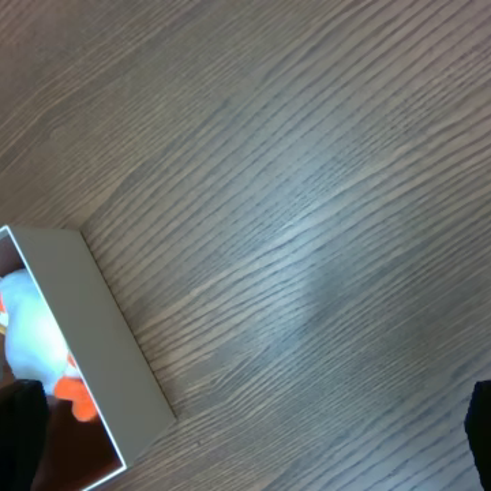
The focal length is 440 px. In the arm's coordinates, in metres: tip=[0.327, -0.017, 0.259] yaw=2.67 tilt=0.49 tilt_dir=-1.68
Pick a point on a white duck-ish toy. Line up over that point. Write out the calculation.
White duck-ish toy: pixel (18, 314)
Where the gripper would land: (313, 294)
Offset right in the picture ≈ -0.222 m
Offset up in the picture ≈ -0.014 m
Picture right, in the arm's axes = (cos(yaw), sin(yaw)) = (cos(2.67), sin(2.67)) = (-0.891, 0.454)
Picture up, in the arm's axes = (-sin(yaw), cos(yaw)) = (-0.454, -0.891)
Move = offset right × picture right + offset up × picture up = -0.222 × (-0.891, 0.454) + (-0.014) × (-0.454, -0.891) = (0.204, -0.088) m
Goal = tip + move = (0.327, -0.017) + (0.204, -0.088) = (0.531, -0.105) m
Distance to move = √(0.204² + (-0.088)²) = 0.222 m
Lined up already (within 0.02 m)? 0.222 ≥ 0.02, so no
